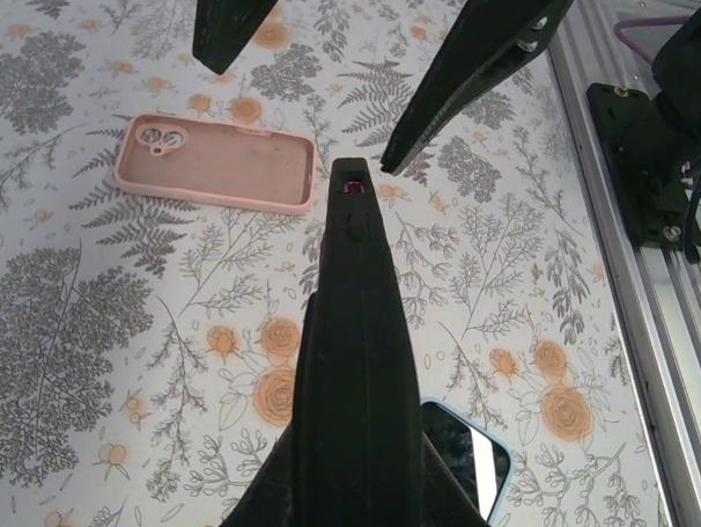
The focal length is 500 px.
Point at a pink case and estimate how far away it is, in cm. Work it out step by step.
Pixel: (204, 161)
Opposite edges: (121, 149), (314, 177)
Apparent size = √((314 - 121)² + (177 - 149)²) = 195 px
Actual size ≈ 15.4 cm
Depth = focal length · actual size / apparent size = 500 · 15.4 / 195 = 39.5 cm
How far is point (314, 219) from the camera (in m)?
0.40
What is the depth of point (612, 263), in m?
0.43
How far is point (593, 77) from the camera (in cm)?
55.4
